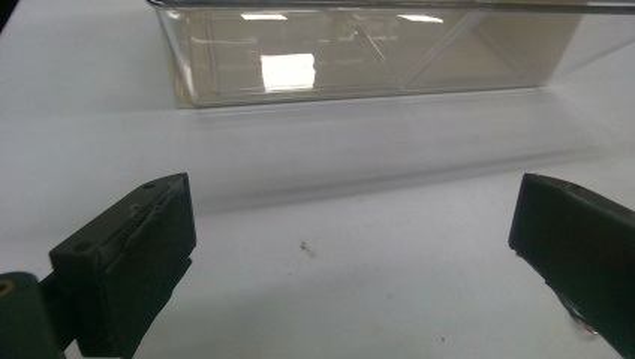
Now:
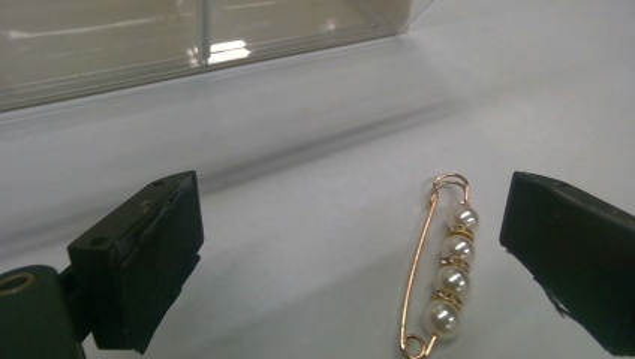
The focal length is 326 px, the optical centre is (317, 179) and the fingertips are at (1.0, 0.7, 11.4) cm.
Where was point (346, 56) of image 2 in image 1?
[499, 98]
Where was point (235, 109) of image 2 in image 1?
[423, 128]
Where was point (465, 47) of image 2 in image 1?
[600, 104]
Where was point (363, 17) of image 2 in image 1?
[511, 69]
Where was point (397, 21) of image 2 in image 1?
[541, 75]
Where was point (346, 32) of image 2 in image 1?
[499, 79]
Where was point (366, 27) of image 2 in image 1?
[514, 77]
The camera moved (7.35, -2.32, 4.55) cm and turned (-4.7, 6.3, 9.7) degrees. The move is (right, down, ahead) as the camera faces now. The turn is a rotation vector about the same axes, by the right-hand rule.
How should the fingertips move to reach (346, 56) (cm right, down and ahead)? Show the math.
In image 1: (499, 98)
Lens distortion: small
Corrected for the turn = (499, 98) rotated by (4.7, -6.3, -9.7) degrees = (441, 48)
Parallax in x = 441 - 346 = 95 px
Pixels from centre = 441 - 317 = 124 px
Depth = (focal length × move right - pixels from centre × move ahead) / parallax = (326 × 7.35 - 124 × 4.55) / 95 = (2396.1 - 564.2) / 95 = 1831.9 / 95 = 19.3 cm
Right of the camera = (x - centre x) × depth / focal length = (346 - 317) × 19.3 / 326 = 1.7 cm
Down from the camera = (y - centre y) × depth / focal length = (56 - 179) × 19.3 / 326 = -7.3 cm
From the fingertips = (right, down, depth) - fingertips = (1.7, -7.3, 19.3) - (1.0, 0.7, 11.4) = (0.7, -8.0, 7.9) cm
Would the fingertips close on that exact spot? no
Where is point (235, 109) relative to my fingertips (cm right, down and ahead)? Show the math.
In image 1: (423, 128)
Lens distortion: small
Corrected for the turn = (423, 128) rotated by (4.7, -6.3, -9.7) degrees = (374, 88)
Parallax in x = 374 - 235 = 139 px
Pixels from centre = 374 - 317 = 57 px
Depth = (focal length × move right - pixels from centre × move ahead) / parallax = (326 × 7.35 - 57 × 4.55) / 139 = (2396.1 - 259.35) / 139 = 2136.75 / 139 = 15.4 cm
Right of the camera = (x - centre x) × depth / focal length = (235 - 317) × 15.4 / 326 = -3.9 cm
Down from the camera = (y - centre y) × depth / focal length = (109 - 179) × 15.4 / 326 = -3.3 cm
From the fingertips = (right, down, depth) - fingertips = (-3.9, -3.3, 15.4) - (1.0, 0.7, 11.4) = (-4.9, -4.0, 4.0) cm
Would the fingertips close on that exact spot? no
